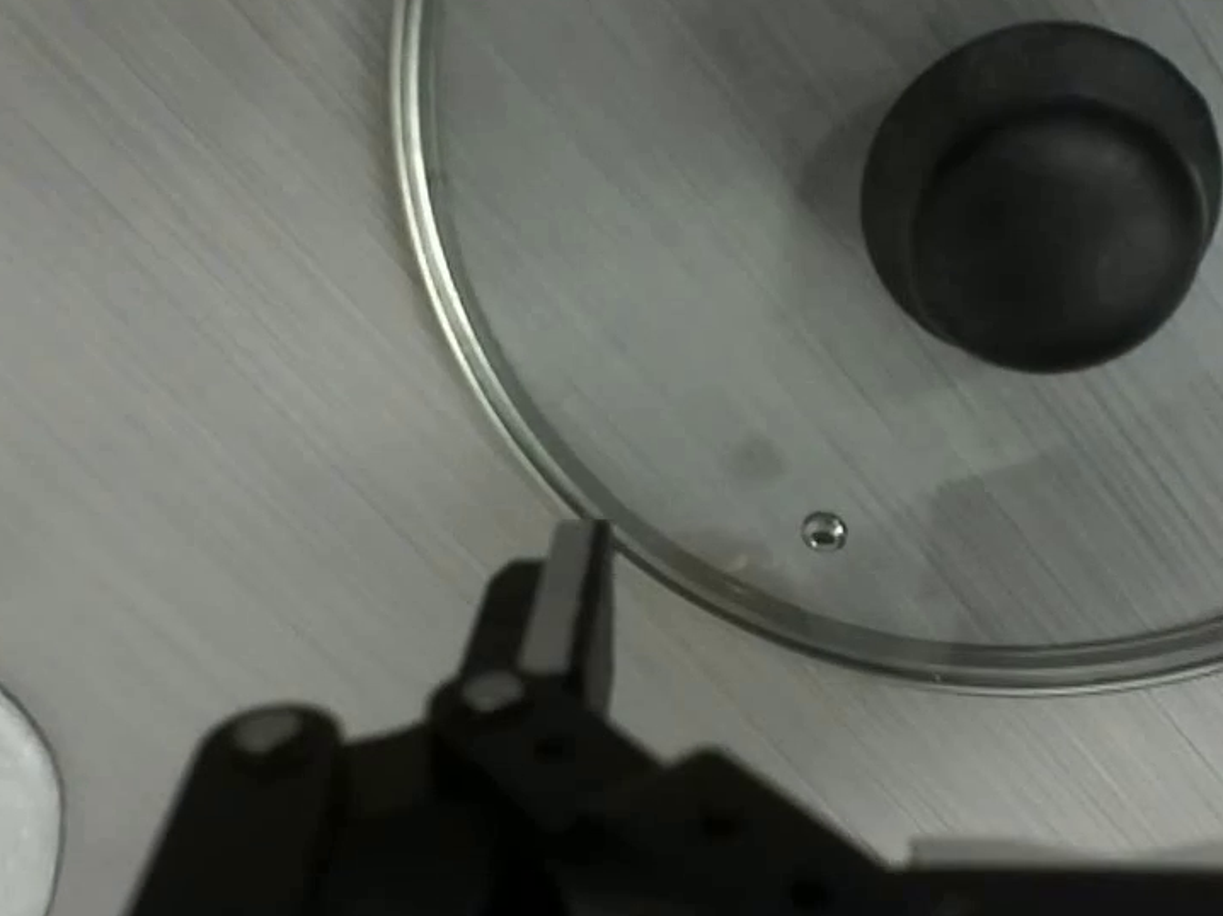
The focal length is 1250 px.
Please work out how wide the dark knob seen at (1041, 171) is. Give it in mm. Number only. 56
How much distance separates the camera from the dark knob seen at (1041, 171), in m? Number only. 0.190
